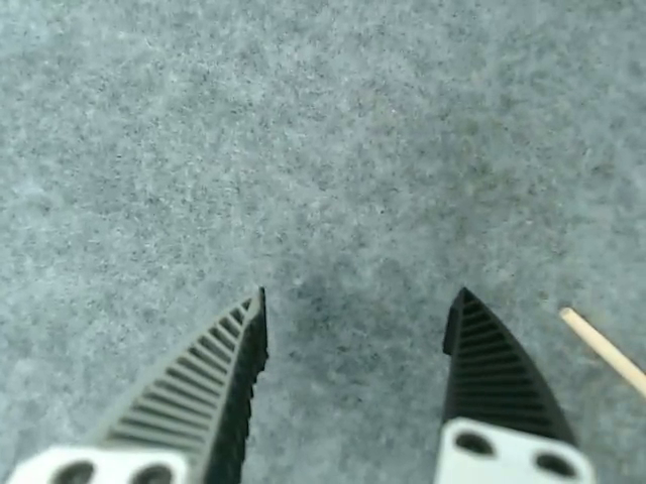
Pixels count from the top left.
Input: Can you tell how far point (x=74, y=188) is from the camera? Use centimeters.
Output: 15.0 cm.
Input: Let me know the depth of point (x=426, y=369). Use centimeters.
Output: 15.3 cm.
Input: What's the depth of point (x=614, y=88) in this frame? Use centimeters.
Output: 17.3 cm.
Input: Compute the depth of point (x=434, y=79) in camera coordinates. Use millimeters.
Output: 166 mm.
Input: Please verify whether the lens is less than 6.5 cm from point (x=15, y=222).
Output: No.
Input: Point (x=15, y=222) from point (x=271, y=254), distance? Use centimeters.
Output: 8.2 cm.
